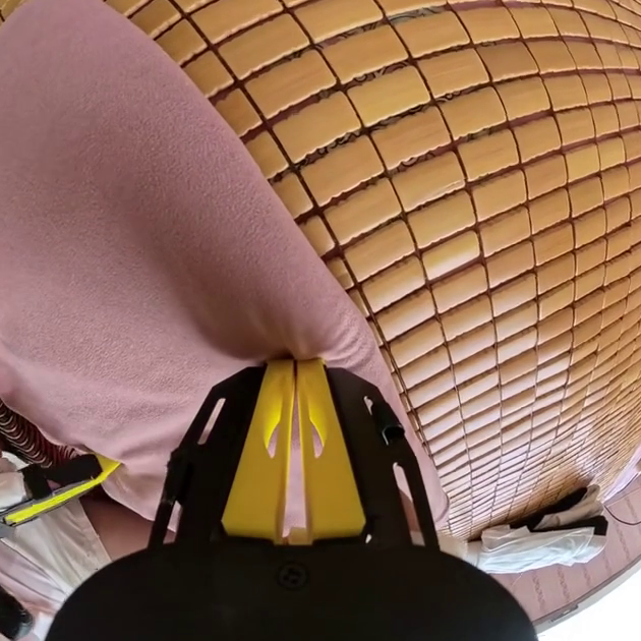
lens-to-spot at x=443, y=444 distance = 25.7 cm.
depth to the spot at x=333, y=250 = 15.0 cm.
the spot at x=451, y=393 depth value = 22.0 cm.
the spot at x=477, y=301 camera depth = 18.3 cm.
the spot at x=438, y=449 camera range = 25.9 cm.
